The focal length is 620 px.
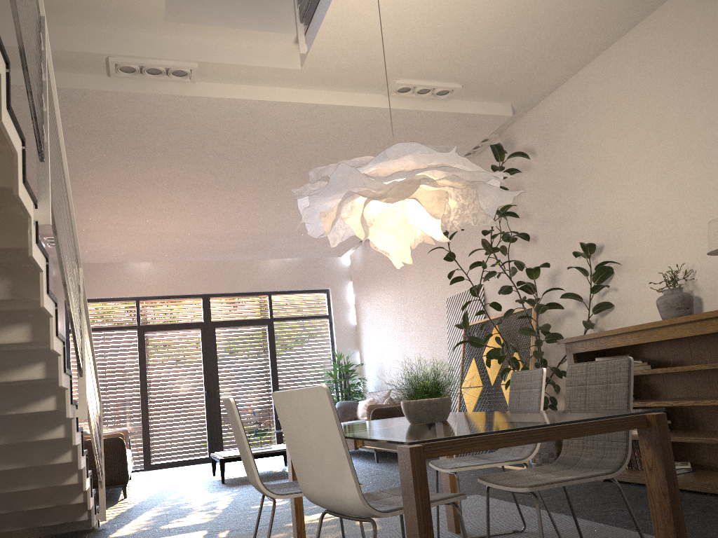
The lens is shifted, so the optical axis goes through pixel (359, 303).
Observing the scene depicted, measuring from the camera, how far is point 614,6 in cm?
465

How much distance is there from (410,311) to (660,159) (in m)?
4.96

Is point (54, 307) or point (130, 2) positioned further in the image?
point (130, 2)

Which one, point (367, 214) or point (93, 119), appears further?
point (93, 119)

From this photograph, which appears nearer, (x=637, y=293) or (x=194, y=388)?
(x=637, y=293)

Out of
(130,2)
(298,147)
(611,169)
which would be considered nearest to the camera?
(130,2)

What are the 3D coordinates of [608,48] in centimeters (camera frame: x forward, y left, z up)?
(523, -211, 215)

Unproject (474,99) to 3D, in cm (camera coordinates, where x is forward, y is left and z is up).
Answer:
(592, -110, 195)

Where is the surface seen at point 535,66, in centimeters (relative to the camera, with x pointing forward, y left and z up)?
(542, -154, 207)

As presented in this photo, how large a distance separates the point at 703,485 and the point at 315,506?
286 centimetres

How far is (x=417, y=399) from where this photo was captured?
9.29 ft

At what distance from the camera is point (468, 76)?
548 cm

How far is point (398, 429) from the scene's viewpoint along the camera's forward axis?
8.52 feet

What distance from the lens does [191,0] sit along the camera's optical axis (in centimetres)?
469

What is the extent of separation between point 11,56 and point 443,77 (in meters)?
3.40

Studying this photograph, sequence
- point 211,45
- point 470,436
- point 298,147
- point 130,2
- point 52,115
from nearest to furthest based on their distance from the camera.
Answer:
point 470,436 → point 52,115 → point 130,2 → point 211,45 → point 298,147

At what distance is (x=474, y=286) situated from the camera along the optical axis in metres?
6.21

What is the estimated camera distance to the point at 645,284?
4974mm

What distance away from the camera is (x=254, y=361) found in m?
11.1

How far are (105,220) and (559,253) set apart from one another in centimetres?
561

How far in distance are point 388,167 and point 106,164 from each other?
4.43 meters

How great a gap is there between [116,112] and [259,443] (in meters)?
7.02

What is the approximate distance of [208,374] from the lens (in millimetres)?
10775
